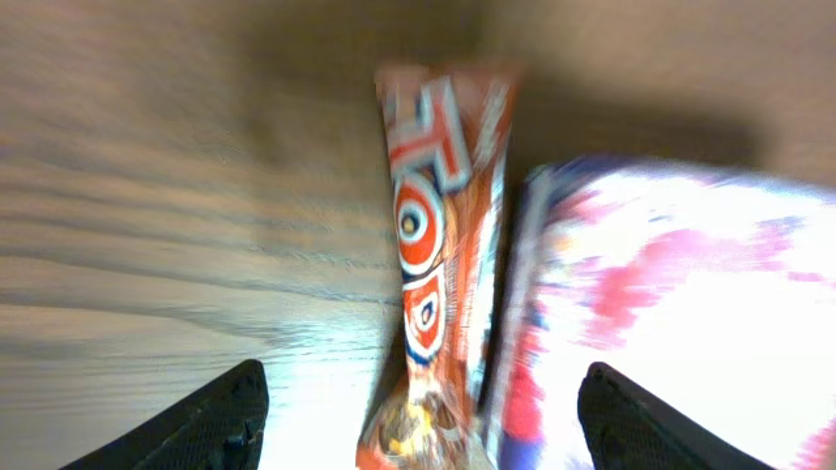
After going 6 in forward, am I still short of the packet at (446, 105)? (yes/no) no
Vertically, in the gripper's view, how far is the packet at (446, 105) from the jaws' center line, in inches? A correction of 2.0 in up.
Measure the sideways offset of the packet at (446, 105) from the jaws. Give it in inches. Best guess: 0.3 in right.
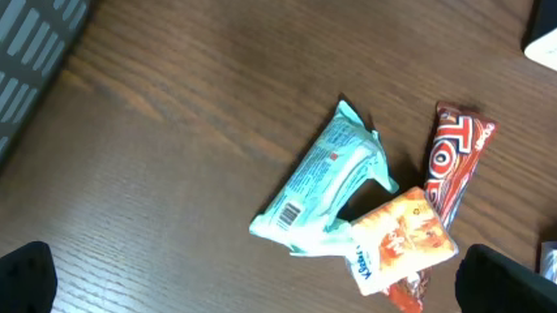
After going 3 in forward, am I still short of the packet at (345, 161)? (yes/no) yes
Measure the sideways offset of the packet at (345, 161) from the jaws. Give it in inches. Best guess: 2.7 in right.
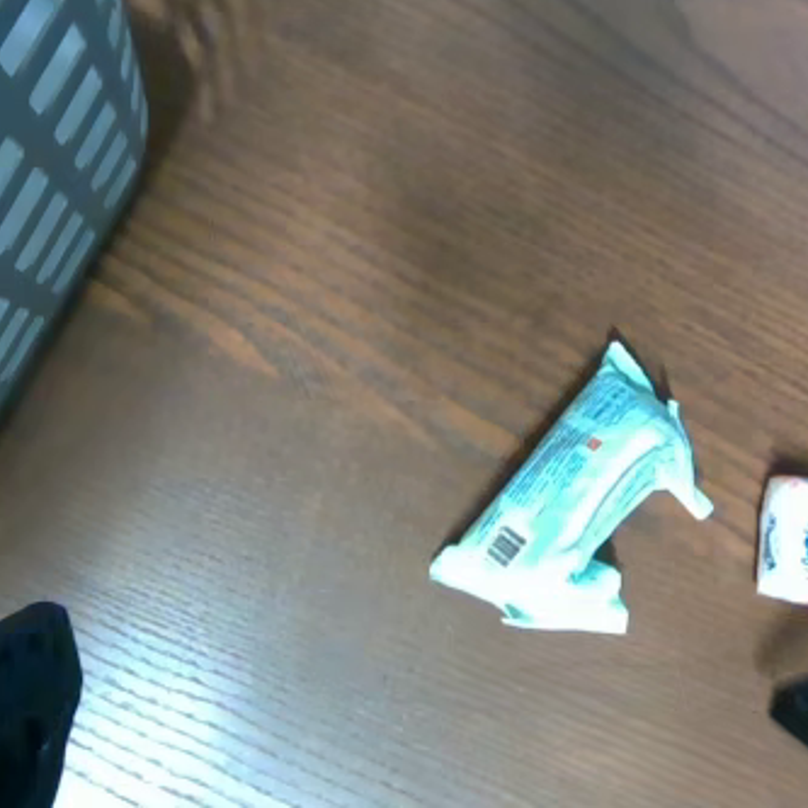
After going 3 in forward, am I still short of the packet at (612, 454)? (yes/no) yes
Measure the sideways offset of the packet at (612, 454) from the jaws. Give it in inches. Best guess: 2.6 in right.
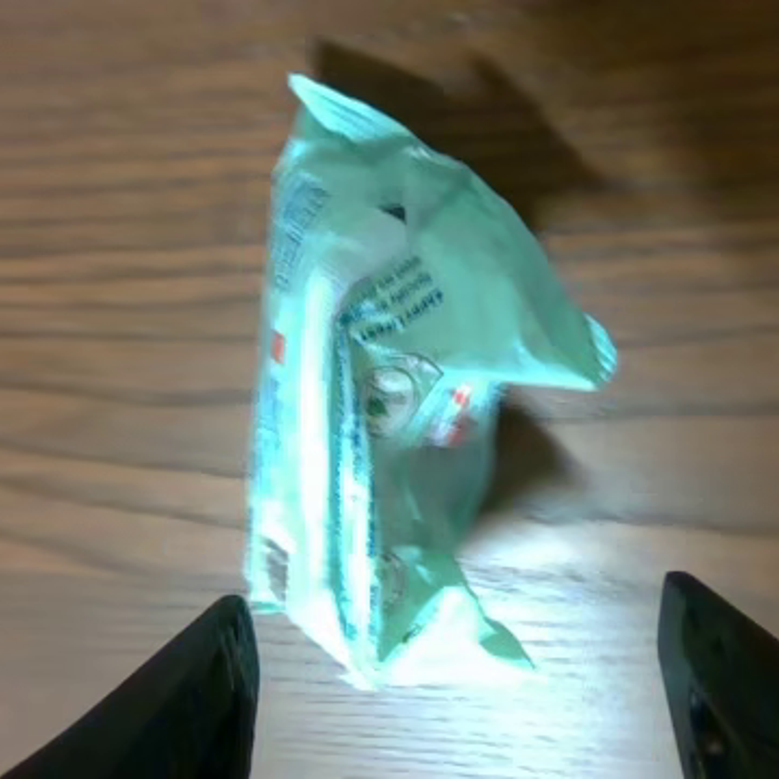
After going 2.2 in forward, am I still short of the green packet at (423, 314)? (yes/no) no
Measure the sideways offset of the green packet from the jaws. Give it in inches. Best guess: 0.1 in left.
